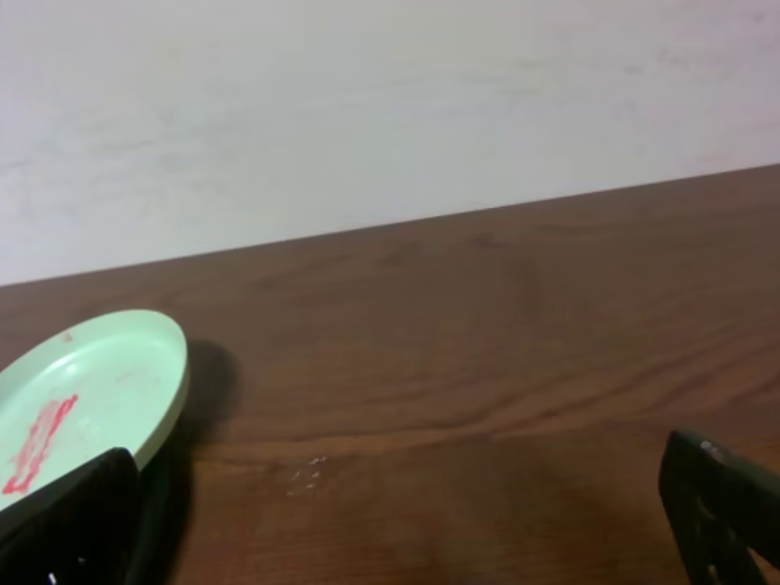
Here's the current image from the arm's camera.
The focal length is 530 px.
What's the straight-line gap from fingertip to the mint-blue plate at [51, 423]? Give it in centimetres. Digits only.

36.1

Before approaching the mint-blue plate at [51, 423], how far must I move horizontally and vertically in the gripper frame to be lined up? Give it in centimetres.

23.4 left, 16.4 down

